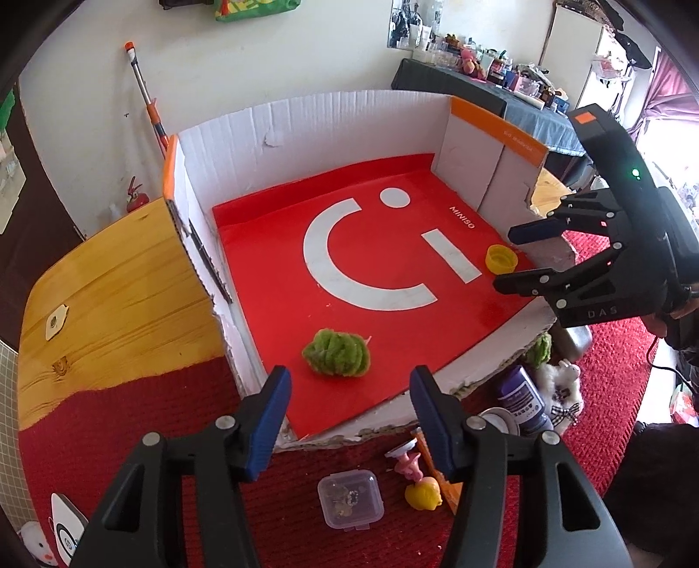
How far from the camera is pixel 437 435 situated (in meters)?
0.076

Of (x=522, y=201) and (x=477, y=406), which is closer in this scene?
(x=477, y=406)

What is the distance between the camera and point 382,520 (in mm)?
119

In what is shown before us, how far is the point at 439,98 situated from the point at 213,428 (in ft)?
1.045

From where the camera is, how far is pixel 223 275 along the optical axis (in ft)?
0.611

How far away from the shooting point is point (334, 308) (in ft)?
0.618

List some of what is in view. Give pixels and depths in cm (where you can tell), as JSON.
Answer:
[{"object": "cluttered side table", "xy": [480, 83]}, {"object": "white cardboard box", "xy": [305, 117], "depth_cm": 18.3}, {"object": "fuzzy green ball", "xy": [337, 351], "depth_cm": 14.2}, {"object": "wooden bench", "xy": [114, 288]}, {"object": "orange-handled mop", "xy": [146, 98]}, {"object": "red carpet", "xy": [130, 419]}]

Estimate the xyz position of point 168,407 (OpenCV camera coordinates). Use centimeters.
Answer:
(-12.4, 7.1, 14.2)

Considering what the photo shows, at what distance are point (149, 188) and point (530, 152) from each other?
143.4 centimetres

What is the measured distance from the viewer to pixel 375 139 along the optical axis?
22.9 cm

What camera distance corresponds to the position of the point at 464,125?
220mm

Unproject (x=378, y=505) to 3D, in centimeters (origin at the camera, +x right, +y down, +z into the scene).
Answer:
(1.6, 11.1, 11.7)

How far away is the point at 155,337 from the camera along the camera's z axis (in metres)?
0.171

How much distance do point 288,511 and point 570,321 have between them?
0.205m

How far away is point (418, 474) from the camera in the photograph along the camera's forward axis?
12.4cm

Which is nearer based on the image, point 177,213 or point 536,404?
point 177,213

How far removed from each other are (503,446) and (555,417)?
140 millimetres

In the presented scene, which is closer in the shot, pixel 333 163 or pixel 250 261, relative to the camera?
pixel 250 261
